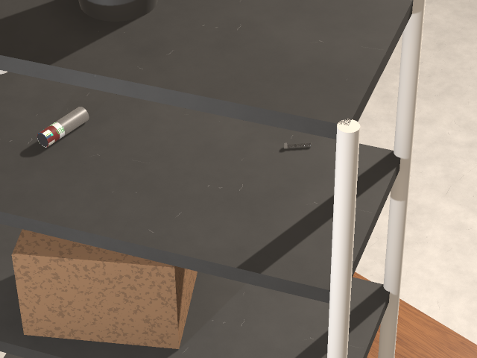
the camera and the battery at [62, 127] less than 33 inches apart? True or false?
False

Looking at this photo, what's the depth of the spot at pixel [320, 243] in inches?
41.7

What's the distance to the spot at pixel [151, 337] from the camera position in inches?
46.5

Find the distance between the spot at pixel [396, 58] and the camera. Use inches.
147.9

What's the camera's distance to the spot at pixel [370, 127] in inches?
138.0

